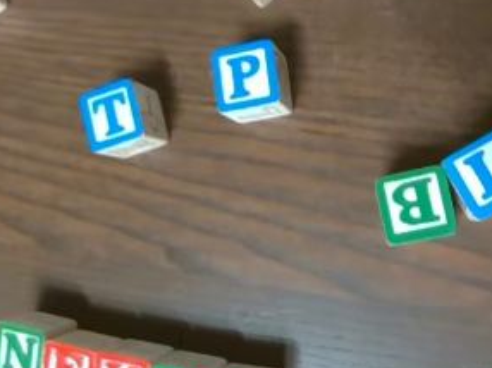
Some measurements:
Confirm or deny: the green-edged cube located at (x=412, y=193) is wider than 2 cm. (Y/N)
Y
